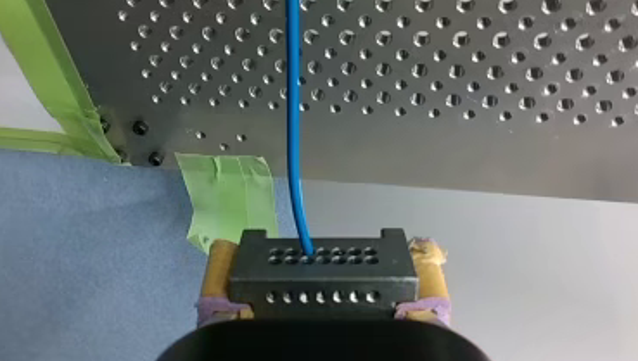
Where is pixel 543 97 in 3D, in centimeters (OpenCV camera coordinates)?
(12.4, -4.6, 28.9)

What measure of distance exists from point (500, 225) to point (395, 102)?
0.141 meters

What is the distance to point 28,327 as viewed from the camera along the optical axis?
1.949 feet

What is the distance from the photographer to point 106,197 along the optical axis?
1.498 feet

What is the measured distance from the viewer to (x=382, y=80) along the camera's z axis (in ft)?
0.987

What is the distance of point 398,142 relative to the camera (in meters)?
0.334

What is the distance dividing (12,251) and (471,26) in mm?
479

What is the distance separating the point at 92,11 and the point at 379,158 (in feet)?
0.640

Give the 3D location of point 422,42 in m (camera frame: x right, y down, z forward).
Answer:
(0.056, -0.074, 0.281)

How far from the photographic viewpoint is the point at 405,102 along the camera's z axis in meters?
0.309

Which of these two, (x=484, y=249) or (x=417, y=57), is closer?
(x=417, y=57)

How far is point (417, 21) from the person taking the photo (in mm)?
270

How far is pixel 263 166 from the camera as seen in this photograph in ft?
1.221

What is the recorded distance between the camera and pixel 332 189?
1.292ft

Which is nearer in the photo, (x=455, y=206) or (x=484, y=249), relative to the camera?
(x=455, y=206)

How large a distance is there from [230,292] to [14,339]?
630 millimetres

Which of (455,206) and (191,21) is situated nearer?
(191,21)

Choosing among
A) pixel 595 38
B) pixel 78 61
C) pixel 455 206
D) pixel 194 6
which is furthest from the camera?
pixel 455 206

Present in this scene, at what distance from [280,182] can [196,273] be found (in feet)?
0.585

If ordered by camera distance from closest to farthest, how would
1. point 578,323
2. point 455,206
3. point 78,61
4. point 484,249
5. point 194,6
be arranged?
1. point 194,6
2. point 78,61
3. point 455,206
4. point 484,249
5. point 578,323

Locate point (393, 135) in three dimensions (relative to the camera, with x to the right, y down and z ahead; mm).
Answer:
(47, -29, 331)

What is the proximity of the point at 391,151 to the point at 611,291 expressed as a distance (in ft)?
0.774

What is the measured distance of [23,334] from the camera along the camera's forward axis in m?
0.605
